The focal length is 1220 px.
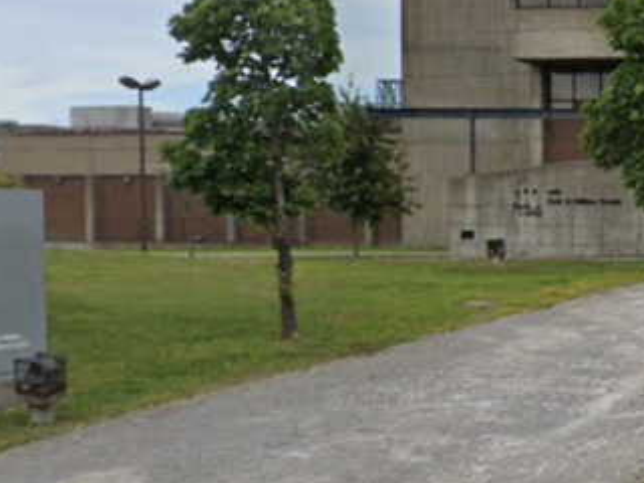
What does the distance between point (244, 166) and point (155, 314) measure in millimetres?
4637

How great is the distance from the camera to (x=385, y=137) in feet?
163

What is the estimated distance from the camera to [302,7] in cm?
1915

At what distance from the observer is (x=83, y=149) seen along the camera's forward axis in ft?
221

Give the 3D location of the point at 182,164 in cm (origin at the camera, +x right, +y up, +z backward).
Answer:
(-218, 124, -1980)

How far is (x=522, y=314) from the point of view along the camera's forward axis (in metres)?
23.3

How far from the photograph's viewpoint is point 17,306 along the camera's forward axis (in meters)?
15.7

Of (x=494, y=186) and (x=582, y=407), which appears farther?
(x=494, y=186)

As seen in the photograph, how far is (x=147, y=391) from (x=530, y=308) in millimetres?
10557

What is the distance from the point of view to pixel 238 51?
19469 millimetres

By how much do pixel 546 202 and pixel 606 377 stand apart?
27.2m

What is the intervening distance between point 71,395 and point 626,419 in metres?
6.95

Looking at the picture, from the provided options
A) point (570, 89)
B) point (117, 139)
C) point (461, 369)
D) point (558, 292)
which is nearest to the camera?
point (461, 369)

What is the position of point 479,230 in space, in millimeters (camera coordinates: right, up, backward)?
(5681, 393, -43570)

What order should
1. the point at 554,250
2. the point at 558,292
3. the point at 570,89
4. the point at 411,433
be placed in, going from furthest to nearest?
the point at 570,89 → the point at 554,250 → the point at 558,292 → the point at 411,433

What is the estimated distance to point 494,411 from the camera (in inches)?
547

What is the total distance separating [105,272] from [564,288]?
12.2m

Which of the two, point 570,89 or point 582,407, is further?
point 570,89

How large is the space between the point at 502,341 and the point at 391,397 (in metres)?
5.06

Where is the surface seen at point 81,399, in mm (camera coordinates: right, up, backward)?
(-2877, -1911, -15527)

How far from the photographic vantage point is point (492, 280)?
31.8 m

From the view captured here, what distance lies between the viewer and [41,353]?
14707 millimetres

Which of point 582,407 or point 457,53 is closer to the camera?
point 582,407
